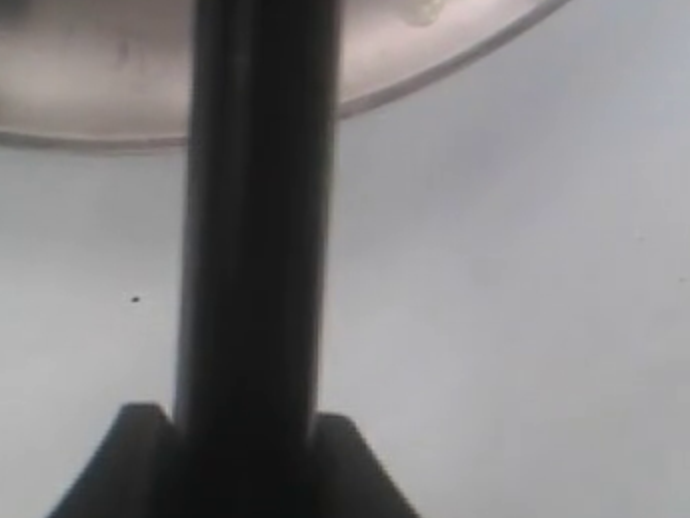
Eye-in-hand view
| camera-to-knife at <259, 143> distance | 0.106 m |
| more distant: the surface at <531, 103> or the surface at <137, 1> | The surface at <531, 103> |
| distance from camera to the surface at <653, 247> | 0.253 m |
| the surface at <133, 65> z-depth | 0.172 m |
